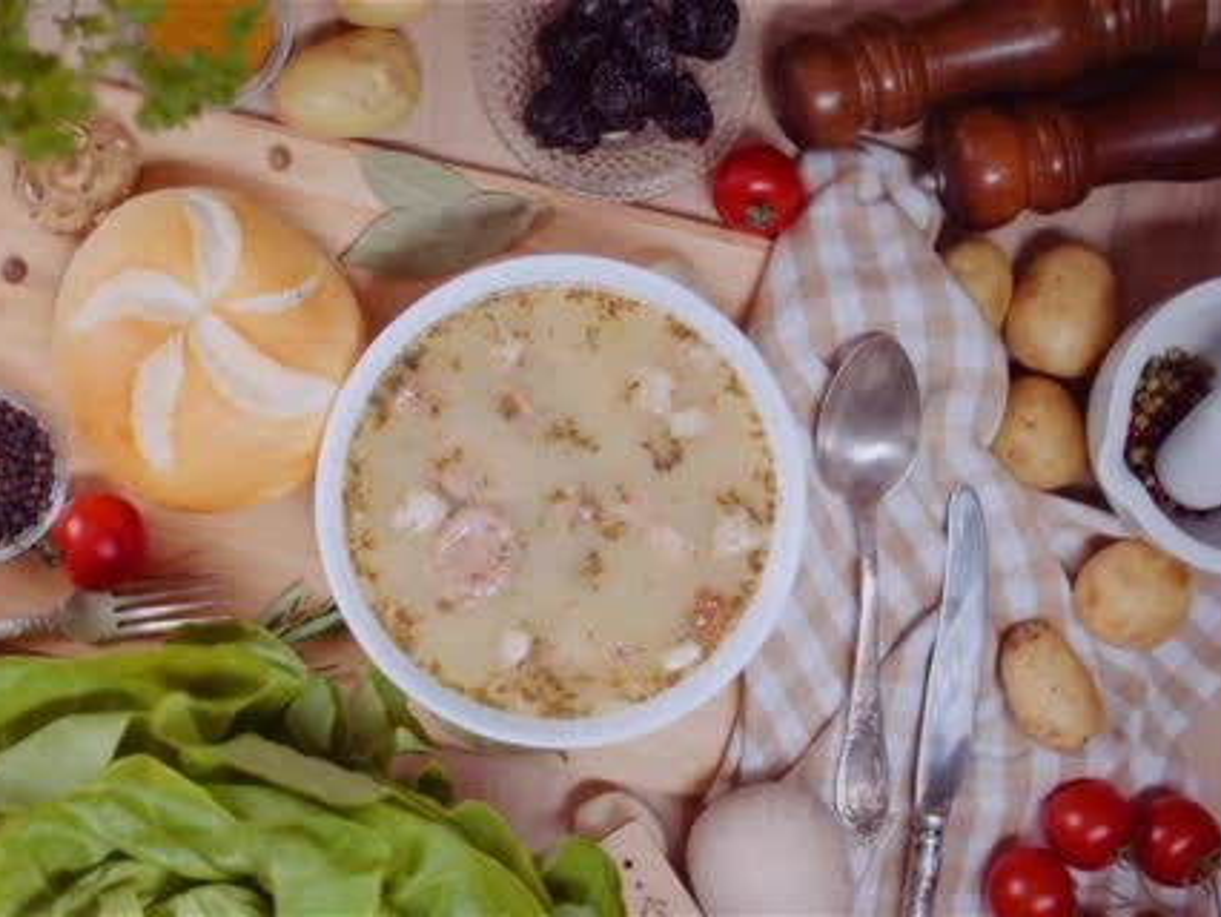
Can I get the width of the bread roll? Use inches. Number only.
4.5
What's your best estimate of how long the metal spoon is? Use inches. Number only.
7.4
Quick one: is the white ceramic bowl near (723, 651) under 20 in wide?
Yes
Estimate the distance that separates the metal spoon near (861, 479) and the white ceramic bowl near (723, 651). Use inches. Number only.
3.5
